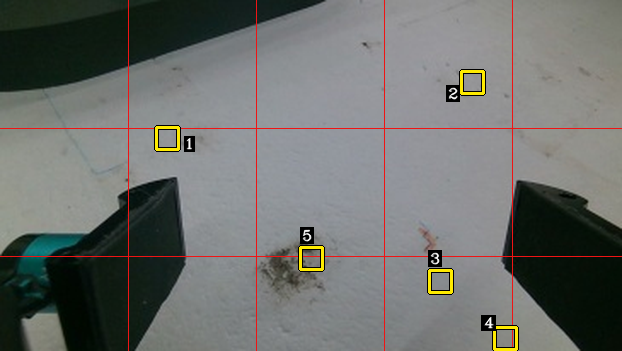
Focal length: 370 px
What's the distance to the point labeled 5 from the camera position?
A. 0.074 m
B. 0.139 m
B. 0.139 m
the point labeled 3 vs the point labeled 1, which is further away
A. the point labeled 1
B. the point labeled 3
A. the point labeled 1
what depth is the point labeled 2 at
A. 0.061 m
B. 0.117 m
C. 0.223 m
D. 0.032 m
C. 0.223 m
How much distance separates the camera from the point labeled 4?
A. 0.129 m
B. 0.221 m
A. 0.129 m
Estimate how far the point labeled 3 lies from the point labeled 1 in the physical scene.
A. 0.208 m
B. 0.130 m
B. 0.130 m
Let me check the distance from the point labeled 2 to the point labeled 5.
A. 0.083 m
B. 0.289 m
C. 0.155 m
C. 0.155 m
